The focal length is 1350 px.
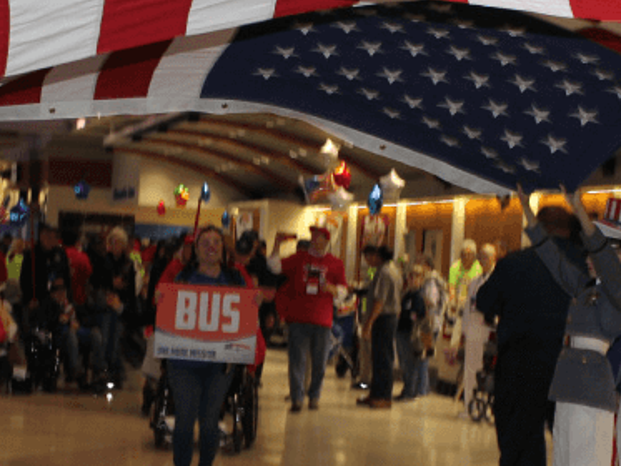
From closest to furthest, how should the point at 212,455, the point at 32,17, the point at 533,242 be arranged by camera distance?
the point at 32,17 → the point at 533,242 → the point at 212,455

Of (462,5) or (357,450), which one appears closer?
(462,5)

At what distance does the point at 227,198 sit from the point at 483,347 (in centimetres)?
2279

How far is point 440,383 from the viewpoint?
54.8ft

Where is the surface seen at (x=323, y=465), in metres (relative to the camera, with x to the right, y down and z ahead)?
(0.09, 1.64, 9.45)

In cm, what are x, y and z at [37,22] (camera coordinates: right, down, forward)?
(-73, -56, 359)

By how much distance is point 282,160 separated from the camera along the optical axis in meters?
29.7

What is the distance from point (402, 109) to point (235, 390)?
505 cm

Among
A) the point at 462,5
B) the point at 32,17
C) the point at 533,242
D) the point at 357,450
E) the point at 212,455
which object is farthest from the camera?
the point at 357,450

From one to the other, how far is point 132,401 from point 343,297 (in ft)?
15.9

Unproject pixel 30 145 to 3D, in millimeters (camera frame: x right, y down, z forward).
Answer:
(-5841, -1829, 27931)

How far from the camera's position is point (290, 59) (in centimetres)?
483

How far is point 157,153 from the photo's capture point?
3516 centimetres

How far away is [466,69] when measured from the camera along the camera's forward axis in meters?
4.82

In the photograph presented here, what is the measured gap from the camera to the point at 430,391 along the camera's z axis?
16371 millimetres

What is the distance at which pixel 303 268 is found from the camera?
13.0 meters

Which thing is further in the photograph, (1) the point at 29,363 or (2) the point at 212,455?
(1) the point at 29,363

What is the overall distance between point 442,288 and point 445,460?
6.19m

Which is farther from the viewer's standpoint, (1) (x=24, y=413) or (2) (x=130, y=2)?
(1) (x=24, y=413)

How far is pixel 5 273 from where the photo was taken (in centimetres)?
1526

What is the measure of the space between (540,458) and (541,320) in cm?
110

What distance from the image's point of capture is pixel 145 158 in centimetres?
3528

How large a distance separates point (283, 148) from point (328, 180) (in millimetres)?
10436
